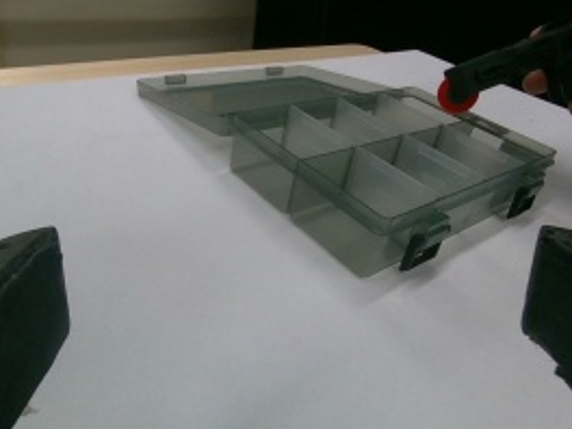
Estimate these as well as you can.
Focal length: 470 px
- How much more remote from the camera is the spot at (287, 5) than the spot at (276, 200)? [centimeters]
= 116.5
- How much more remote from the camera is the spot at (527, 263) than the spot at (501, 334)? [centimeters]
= 5.8
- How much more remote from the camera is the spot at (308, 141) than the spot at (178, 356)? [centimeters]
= 13.2
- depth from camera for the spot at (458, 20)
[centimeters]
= 116.1
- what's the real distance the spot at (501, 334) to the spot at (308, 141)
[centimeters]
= 16.3
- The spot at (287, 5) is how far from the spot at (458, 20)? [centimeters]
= 53.7
